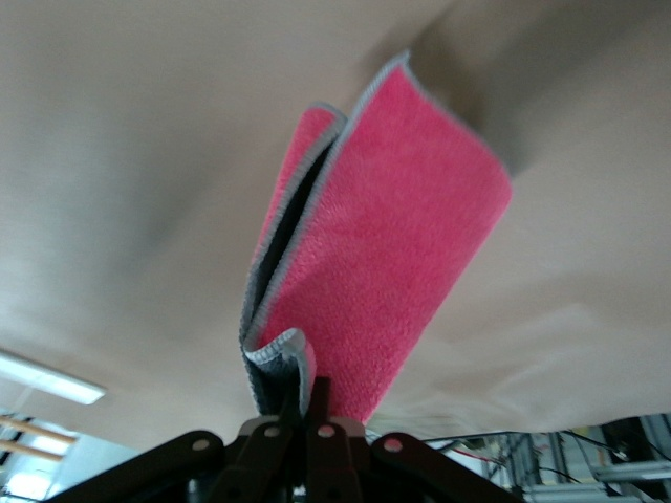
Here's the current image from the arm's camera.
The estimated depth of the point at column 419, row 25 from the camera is 0.258m.
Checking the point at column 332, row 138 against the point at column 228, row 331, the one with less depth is the point at column 332, row 138.
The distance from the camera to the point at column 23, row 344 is 0.688m.
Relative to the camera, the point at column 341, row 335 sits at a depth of 0.187m.
